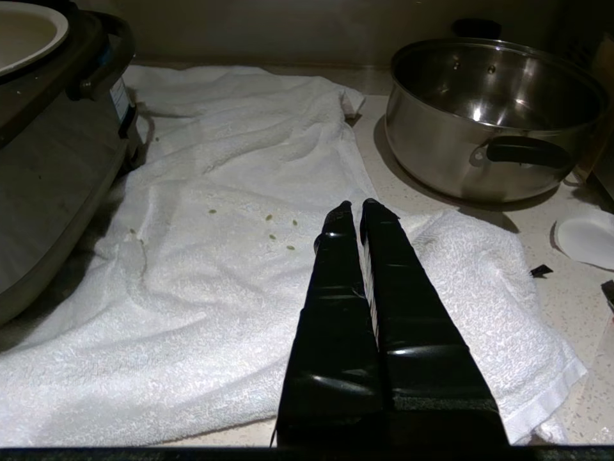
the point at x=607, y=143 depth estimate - 458 millimeters
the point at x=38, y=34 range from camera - 403 millimeters
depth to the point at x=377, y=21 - 623 millimeters
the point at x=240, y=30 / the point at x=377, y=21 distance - 211 millimeters
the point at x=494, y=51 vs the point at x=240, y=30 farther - The point at x=240, y=30
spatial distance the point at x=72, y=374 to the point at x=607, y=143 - 584 millimeters
